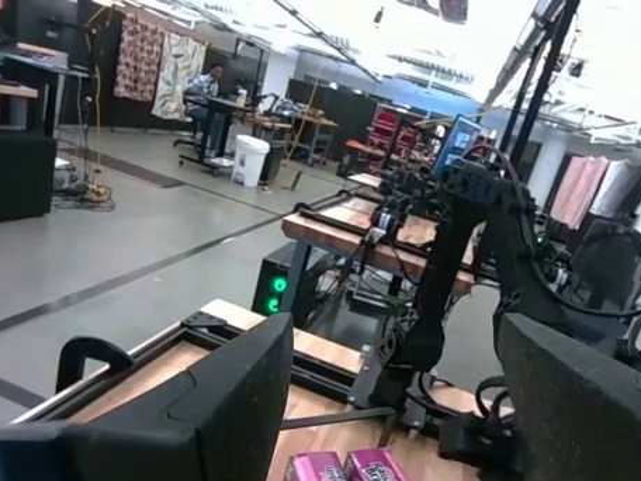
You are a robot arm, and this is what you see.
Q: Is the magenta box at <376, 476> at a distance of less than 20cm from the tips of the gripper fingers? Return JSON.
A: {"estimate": false}
